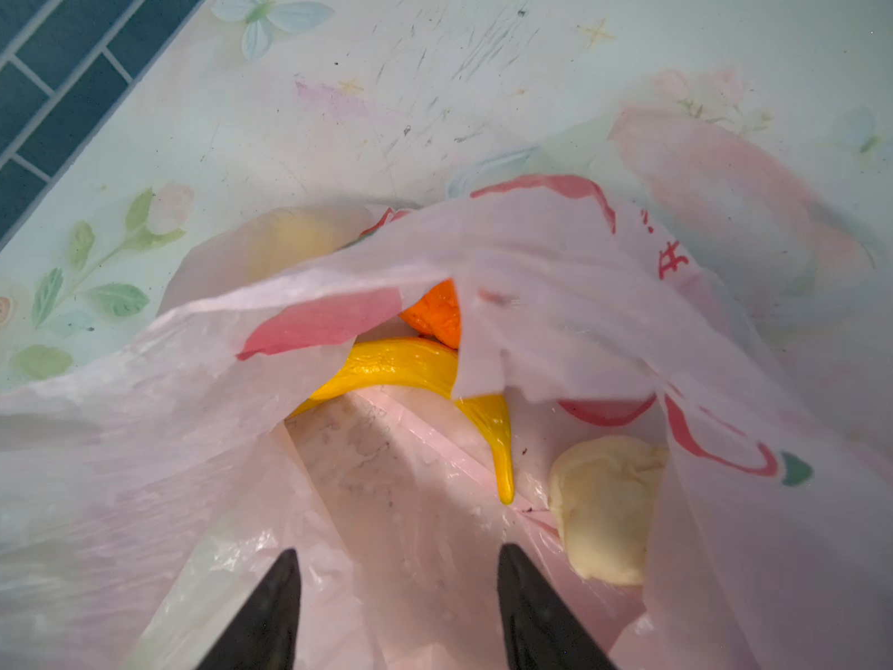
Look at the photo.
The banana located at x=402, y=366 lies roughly 13.9 centimetres from the fingertips.
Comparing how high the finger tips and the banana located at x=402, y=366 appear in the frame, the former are lower.
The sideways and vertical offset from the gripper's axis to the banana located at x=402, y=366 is 0.7 centimetres right and 2.3 centimetres down.
